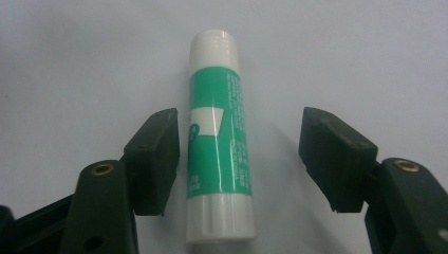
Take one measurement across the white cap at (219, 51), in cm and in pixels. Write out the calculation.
Real size ≈ 2.3 cm
Edge pixels: (190, 53), (237, 51)
Size in pixels = √((237 − 190)² + (53 − 51)²) = 47 px
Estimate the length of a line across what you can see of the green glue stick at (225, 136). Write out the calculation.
Real size ≈ 2.2 cm
Edge pixels: (189, 136), (245, 136)
Size in pixels = 245 − 189 = 56 px
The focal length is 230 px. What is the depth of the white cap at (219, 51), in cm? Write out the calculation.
Depth = focal length × real size ÷ size in pixels = 230 × 2.3 ÷ 47 = 11.3 cm
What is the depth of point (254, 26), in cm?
15.6
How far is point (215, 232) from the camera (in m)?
0.07
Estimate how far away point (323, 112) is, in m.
0.09
